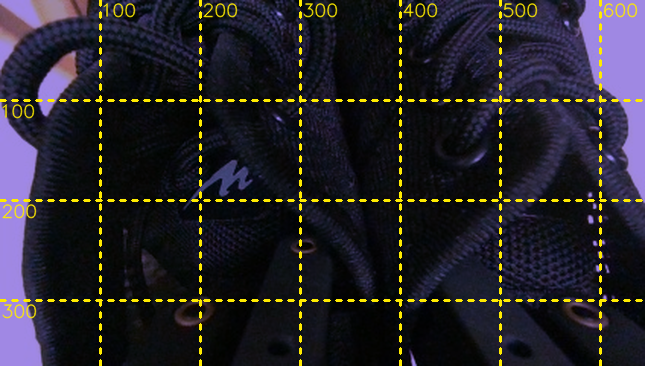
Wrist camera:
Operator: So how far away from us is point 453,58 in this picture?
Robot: It's about 3 in away.
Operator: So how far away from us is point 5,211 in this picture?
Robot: Looks like 7 in.
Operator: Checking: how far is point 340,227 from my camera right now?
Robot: Depth: 3 in.
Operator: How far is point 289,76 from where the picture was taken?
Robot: Around 3 in.
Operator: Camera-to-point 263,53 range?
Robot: It's about 3 in away.
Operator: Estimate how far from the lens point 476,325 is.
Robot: The depth is 2 in.
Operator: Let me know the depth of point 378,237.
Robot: 3 in, roughly.
